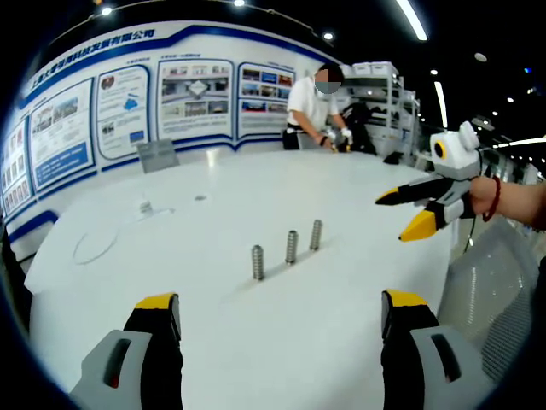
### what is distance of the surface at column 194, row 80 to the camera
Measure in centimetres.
Maybe 154.6cm.

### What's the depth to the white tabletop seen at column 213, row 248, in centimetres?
Roughly 30.9cm.

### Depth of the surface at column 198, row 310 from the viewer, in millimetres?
I'd say 191mm.

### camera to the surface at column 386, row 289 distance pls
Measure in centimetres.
Estimated at 22.0cm.

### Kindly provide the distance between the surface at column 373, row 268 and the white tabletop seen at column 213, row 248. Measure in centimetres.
Approximately 28.2cm.

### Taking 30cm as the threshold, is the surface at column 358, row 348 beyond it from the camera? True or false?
False

